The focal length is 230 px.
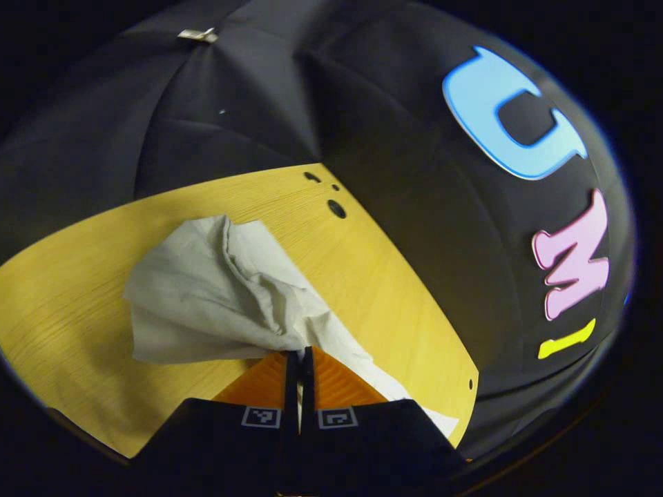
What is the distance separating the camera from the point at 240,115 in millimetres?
419

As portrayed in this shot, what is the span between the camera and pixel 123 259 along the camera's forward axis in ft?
0.507

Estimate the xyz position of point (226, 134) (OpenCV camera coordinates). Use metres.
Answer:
(-0.251, -0.329, 0.438)

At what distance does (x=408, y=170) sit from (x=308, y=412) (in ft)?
1.654

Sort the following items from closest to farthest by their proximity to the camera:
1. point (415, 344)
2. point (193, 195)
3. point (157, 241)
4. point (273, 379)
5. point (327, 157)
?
point (273, 379) < point (157, 241) < point (193, 195) < point (415, 344) < point (327, 157)

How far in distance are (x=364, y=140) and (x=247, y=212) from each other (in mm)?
339

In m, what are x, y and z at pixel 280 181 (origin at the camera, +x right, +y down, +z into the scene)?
(-0.108, -0.169, 0.457)

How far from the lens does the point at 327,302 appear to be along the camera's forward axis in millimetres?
325

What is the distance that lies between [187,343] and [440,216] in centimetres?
52.5

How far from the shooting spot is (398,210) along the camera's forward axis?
539 mm

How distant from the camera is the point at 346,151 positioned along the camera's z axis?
0.516 metres

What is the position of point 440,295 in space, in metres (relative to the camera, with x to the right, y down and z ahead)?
(0.330, 0.155, 0.589)

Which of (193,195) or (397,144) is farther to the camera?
(397,144)

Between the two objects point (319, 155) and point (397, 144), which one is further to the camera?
point (319, 155)

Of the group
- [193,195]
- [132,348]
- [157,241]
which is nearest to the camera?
[132,348]

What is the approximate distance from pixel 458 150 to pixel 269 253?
41.2cm

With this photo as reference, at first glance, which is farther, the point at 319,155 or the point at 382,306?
the point at 319,155

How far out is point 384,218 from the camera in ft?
1.918

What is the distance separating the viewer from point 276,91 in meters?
0.397

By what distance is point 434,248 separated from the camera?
1.725ft

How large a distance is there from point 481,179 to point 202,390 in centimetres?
56.0

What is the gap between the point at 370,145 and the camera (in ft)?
1.521
